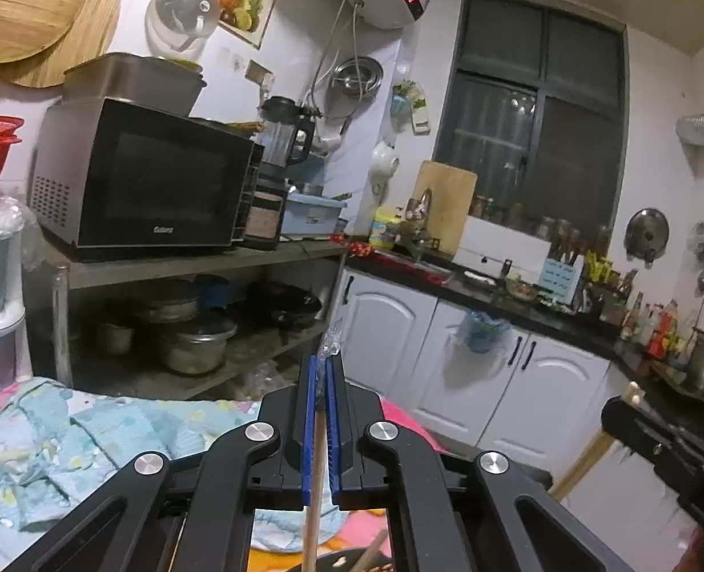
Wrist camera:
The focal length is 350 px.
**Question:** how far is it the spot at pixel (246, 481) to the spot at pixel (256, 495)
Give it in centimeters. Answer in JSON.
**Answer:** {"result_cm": 0.4}

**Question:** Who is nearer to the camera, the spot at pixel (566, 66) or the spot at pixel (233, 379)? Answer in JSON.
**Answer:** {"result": "spot at pixel (233, 379)"}

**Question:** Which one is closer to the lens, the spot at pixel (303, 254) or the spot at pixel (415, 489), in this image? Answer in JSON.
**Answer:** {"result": "spot at pixel (415, 489)"}

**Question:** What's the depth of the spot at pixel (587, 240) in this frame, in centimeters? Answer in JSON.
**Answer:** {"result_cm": 159.7}

